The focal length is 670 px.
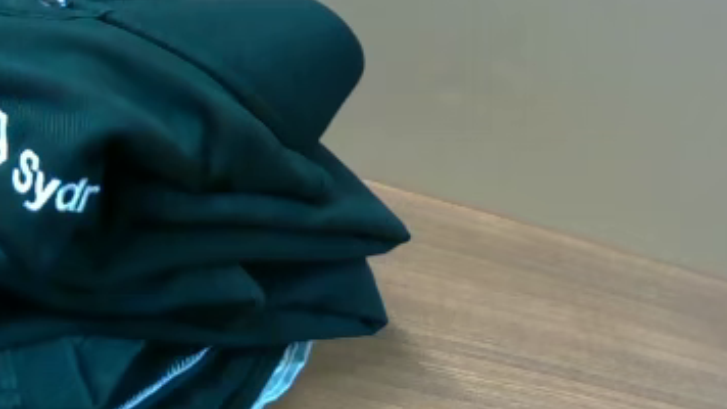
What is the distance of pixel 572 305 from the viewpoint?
505 millimetres

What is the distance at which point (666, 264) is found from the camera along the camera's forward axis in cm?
62.5

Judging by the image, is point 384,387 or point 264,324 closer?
point 264,324

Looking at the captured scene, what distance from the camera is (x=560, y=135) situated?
584 millimetres

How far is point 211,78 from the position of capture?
0.263m

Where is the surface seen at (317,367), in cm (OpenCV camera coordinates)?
(-2.5, 9.2, 37.2)

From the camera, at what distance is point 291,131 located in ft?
0.970

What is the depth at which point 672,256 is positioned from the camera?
2.044 feet

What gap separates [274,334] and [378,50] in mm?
338

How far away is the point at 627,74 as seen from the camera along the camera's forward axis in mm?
555

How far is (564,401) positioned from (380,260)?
169mm

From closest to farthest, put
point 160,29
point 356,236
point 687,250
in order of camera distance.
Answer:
point 160,29
point 356,236
point 687,250

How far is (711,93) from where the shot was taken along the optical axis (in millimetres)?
554

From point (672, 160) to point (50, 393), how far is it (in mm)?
537

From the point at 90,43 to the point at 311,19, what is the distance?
10.3 cm

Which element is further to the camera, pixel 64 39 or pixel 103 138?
pixel 64 39

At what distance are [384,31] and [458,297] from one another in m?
0.232

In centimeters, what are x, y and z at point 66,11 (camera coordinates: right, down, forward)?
(-10.6, -6.9, 25.5)

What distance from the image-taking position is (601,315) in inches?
19.78

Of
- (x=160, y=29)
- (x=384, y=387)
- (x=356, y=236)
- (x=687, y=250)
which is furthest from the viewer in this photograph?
(x=687, y=250)

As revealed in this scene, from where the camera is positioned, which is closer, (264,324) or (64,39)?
(64,39)

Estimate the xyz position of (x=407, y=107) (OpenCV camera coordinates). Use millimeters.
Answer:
(40, -83, 587)

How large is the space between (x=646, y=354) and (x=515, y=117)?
0.756 ft
